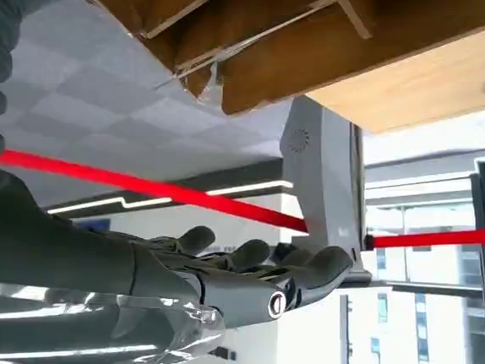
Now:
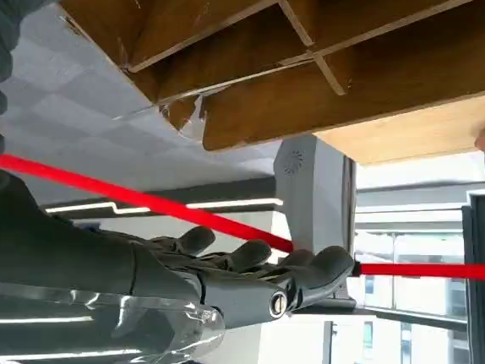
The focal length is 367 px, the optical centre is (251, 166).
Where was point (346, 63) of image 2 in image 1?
[369, 6]
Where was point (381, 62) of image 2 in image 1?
[405, 1]
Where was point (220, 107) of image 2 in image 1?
[238, 69]
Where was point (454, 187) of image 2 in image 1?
[461, 156]
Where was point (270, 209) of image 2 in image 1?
[279, 191]
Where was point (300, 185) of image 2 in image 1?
[308, 163]
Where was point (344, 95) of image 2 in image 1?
[369, 38]
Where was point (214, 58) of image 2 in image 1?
[230, 16]
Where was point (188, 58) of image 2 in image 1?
[203, 21]
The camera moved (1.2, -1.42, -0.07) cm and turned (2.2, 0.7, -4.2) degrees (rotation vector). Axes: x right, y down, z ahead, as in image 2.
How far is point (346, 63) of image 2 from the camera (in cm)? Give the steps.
Same point in image 1: (369, 6)
Lens distortion: small
Corrected for the turn = (369, 6) rotated by (-2.2, -0.7, 4.2) degrees = (373, 32)
Disparity in y = 32 - 63 = -31 px
Pixels from centre = 32 - 166 = -134 px
Depth = (focal length * move down - pixels from centre * move ahead) / disparity = (367 * (-1.42) - (-134) * (-0.07)) / (-31) = (-521.14 - 9.38) / (-31) = -530.52 / (-31) = 17.1 cm
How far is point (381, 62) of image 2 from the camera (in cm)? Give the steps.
Same point in image 1: (405, 1)
Lens distortion: small
Corrected for the turn = (405, 1) rotated by (-2.2, -0.7, 4.2) degrees = (408, 30)
Disparity in y = 30 - 62 = -32 px
Pixels from centre = 30 - 166 = -136 px
Depth = (focal length * move down - pixels from centre * move ahead) / disparity = (367 * (-1.42) - (-136) * (-0.07)) / (-32) = (-521.14 - 9.52) / (-32) = -530.66 / (-32) = 16.6 cm
